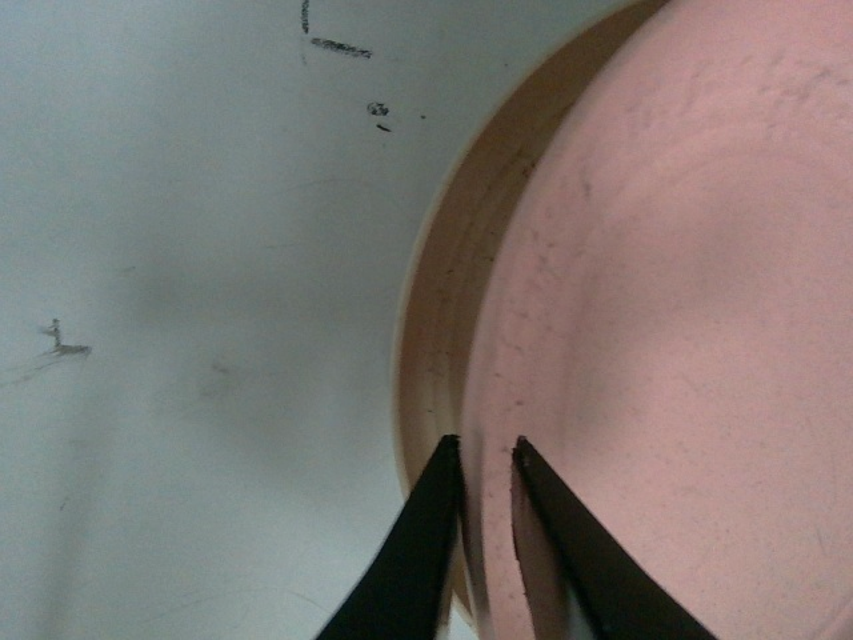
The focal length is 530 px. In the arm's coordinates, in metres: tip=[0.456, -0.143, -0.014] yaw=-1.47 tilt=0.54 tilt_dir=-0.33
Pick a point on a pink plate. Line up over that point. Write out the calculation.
Pink plate: at (664, 336)
Going straight down, the gripper lands at: (472, 439)
Gap right in the image ≈ 0.054 m
Gap up in the image ≈ 0.019 m
Image right, in the arm's axes = (cos(yaw), sin(yaw)) = (cos(-1.47), sin(-1.47)) = (0.101, -0.995)
Image up, in the arm's axes = (-sin(yaw), cos(yaw)) = (0.995, 0.101)
Move = gap right · image right + gap up · image up = 0.054 · (0.101, -0.995) + 0.019 · (0.995, 0.101) = (0.024, -0.052) m
New position = tip + move = (0.456, -0.143) + (0.024, -0.052) = (0.480, -0.195) m
Length of the move = √(0.024² + (-0.052)²) = 0.057 m
Lined up already (within 0.02 m)? 0.057 ≥ 0.02, so no
